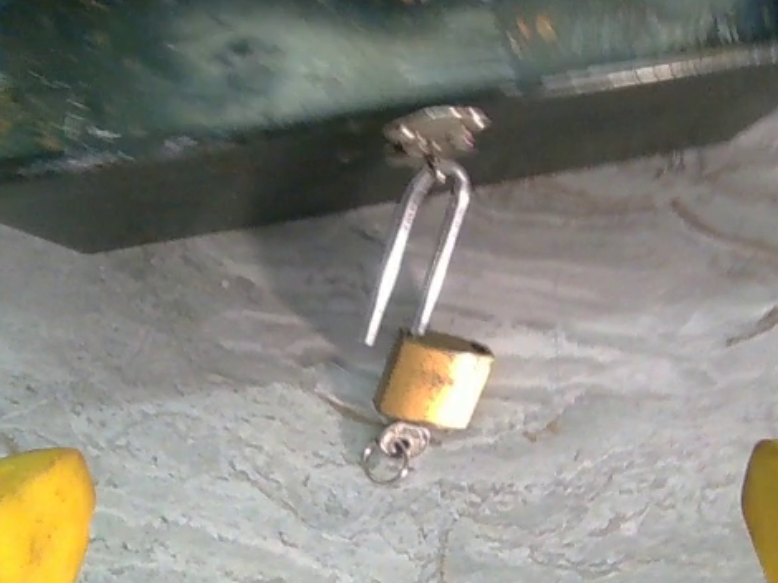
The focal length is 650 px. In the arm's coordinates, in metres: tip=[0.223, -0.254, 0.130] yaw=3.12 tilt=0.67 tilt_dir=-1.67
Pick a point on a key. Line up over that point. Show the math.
Key: pixel (391, 448)
Going straight down, the gripper lands at: (391, 430)
Offset right in the picture ≈ 0.000 m
Offset up in the picture ≈ -0.005 m
Picture right, in the arm's axes = (cos(yaw), sin(yaw)) = (cos(3.12), sin(3.12)) = (-1.000, 0.022)
Picture up, in the arm's axes = (-sin(yaw), cos(yaw)) = (-0.022, -1.000)
Move = offset right * picture right + offset up * picture up = 0.000 * (-1.000, 0.022) + (-0.005) * (-0.022, -1.000) = (0.000, 0.005) m
Target = tip + move = (0.223, -0.254) + (0.000, 0.005) = (0.223, -0.249) m
Length of the move = sqrt(0.000^2 + 0.005^2) = 0.005 m
Lined up to begin with (within 0.02 m)? 0.005 < 0.02, so yes
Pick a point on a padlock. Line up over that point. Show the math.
Padlock: pixel (432, 376)
Going straight down, the gripper lands at: (391, 430)
Offset right in the picture ≈ 0.012 m
Offset up in the picture ≈ 0.016 m
Picture right, in the arm's axes = (cos(yaw), sin(yaw)) = (cos(3.12), sin(3.12)) = (-1.000, 0.022)
Picture up, in the arm's axes = (-sin(yaw), cos(yaw)) = (-0.022, -1.000)
Move = offset right * picture right + offset up * picture up = 0.012 * (-1.000, 0.022) + 0.016 * (-0.022, -1.000) = (-0.012, -0.016) m
Target = tip + move = (0.223, -0.254) + (-0.012, -0.016) = (0.211, -0.270) m
Length of the move = sqrt((-0.012)^2 + (-0.016)^2) = 0.02000 m
Lined up to begin with (within 0.02 m)? 0.02000 >= 0.02, so no
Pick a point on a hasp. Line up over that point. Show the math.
Hasp: pixel (436, 131)
Going straight down, the gripper lands at: (391, 430)
Offset right in the picture ≈ 0.008 m
Offset up in the picture ≈ 0.069 m
Picture right, in the arm's axes = (cos(yaw), sin(yaw)) = (cos(3.12), sin(3.12)) = (-1.000, 0.022)
Picture up, in the arm's axes = (-sin(yaw), cos(yaw)) = (-0.022, -1.000)
Move = offset right * picture right + offset up * picture up = 0.008 * (-1.000, 0.022) + 0.069 * (-0.022, -1.000) = (-0.010, -0.069) m
Target = tip + move = (0.223, -0.254) + (-0.010, -0.069) = (0.213, -0.323) m
Length of the move = sqrt((-0.010)^2 + (-0.069)^2) = 0.070 m
Lined up to begin with (within 0.02 m)? 0.070 >= 0.02, so no
